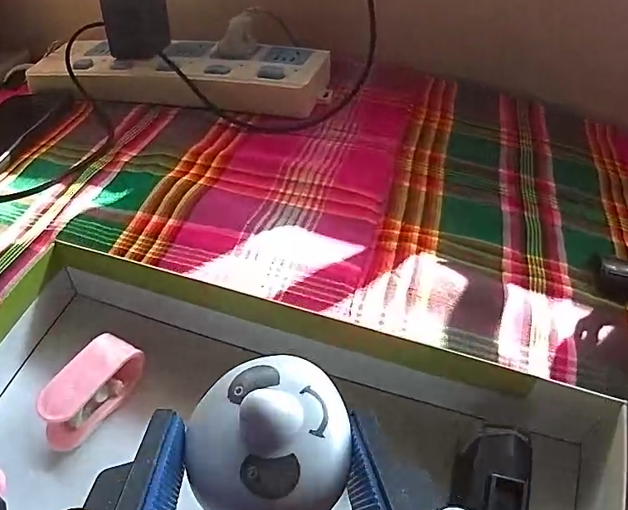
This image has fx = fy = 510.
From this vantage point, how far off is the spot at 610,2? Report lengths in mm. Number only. 319
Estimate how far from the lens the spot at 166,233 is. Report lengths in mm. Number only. 258
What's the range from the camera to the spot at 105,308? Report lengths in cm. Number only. 21.9
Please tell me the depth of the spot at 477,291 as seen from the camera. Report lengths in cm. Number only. 23.5
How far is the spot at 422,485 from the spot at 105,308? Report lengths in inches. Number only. 6.9
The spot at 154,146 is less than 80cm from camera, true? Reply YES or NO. YES
